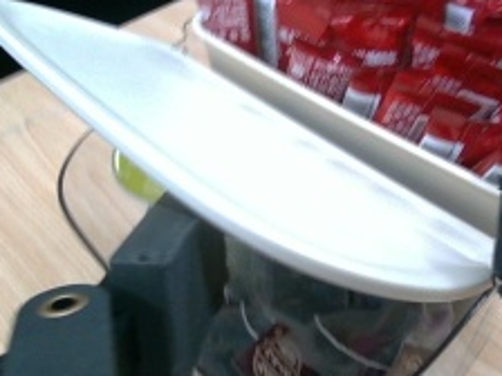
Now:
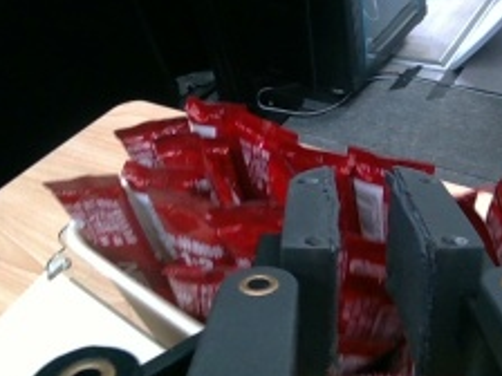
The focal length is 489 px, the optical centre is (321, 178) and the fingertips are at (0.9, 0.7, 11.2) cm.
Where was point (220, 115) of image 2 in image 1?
out of view
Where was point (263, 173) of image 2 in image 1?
out of view
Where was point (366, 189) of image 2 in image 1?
[457, 11]
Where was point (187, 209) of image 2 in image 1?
[306, 3]
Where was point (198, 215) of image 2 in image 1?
[317, 8]
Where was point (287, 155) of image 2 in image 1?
out of view
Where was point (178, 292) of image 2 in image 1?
[292, 67]
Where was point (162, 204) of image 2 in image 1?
[283, 0]
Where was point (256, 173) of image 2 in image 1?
out of view
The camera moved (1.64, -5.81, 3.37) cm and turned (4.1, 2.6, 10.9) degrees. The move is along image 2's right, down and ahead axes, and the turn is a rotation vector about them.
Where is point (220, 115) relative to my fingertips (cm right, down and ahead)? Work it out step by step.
Match in image 1: out of view, so can't triangulate
Depth by eye: about 17.4 cm
Right of the camera = (x - centre x) * depth / focal length = (220 - 321) * 17.4 / 489 = -3.6 cm
Down from the camera = (y - centre y) * depth / focal length = (115 - 178) * 17.4 / 489 = -2.2 cm
Offset = (right, down, depth) - fingertips = (-3.6, -2.2, 17.4) - (0.9, 0.7, 11.2) = (-4.5, -2.9, 6.2) cm
Would the fingertips close on that exact spot? no
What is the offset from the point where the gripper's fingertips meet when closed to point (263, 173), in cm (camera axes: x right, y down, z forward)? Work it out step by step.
Match in image 1: out of view, so can't triangulate
Depth by eye: about 17.0 cm
Right of the camera = (x - centre x) * depth / focal length = (263 - 321) * 17.0 / 489 = -2.0 cm
Down from the camera = (y - centre y) * depth / focal length = (173 - 178) * 17.0 / 489 = -0.2 cm
Offset = (right, down, depth) - fingertips = (-2.0, -0.2, 17.0) - (0.9, 0.7, 11.2) = (-2.9, -0.9, 5.8) cm
Would the fingertips close on that exact spot? no
